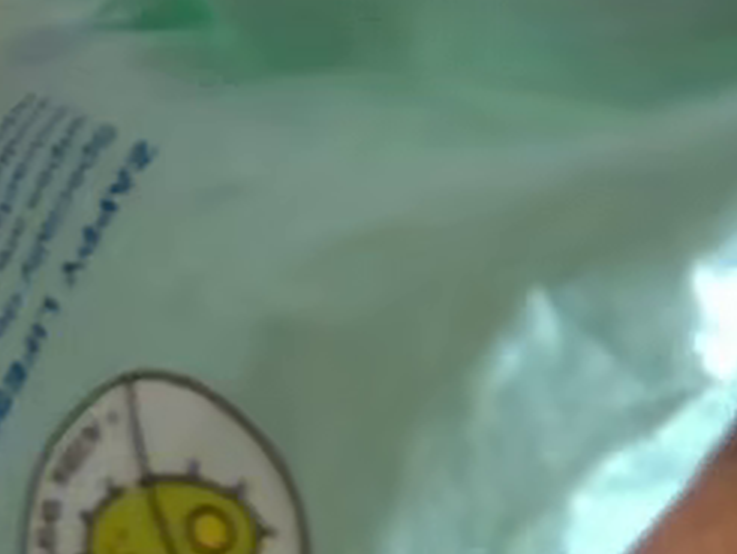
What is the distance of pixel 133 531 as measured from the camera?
0.063 m

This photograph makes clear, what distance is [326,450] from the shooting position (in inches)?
2.55

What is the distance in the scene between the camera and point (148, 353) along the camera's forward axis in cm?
6.7

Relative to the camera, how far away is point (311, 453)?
6.5 cm

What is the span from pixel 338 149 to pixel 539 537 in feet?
0.105

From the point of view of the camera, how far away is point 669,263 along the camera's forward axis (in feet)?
0.235

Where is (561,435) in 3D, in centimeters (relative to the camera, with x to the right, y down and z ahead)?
(1.2, 1.1, 6.9)

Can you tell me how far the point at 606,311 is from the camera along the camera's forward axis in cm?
7.0

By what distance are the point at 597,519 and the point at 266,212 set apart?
0.103ft

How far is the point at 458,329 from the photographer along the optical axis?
67mm

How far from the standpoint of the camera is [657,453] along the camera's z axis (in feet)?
0.236

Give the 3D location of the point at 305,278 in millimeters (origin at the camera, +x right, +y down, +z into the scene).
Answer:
(-5, 0, 70)

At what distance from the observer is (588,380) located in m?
0.069

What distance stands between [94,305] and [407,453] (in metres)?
0.025

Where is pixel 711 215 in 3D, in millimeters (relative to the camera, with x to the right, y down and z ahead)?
(23, -4, 74)

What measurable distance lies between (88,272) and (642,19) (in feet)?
0.196
